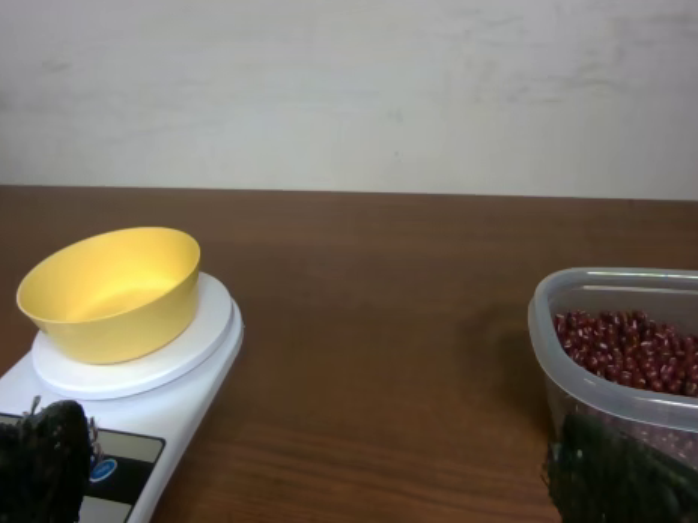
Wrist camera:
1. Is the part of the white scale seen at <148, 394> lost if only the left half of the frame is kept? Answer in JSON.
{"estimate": "no"}
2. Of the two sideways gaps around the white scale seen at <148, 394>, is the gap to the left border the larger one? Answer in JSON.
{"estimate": "no"}
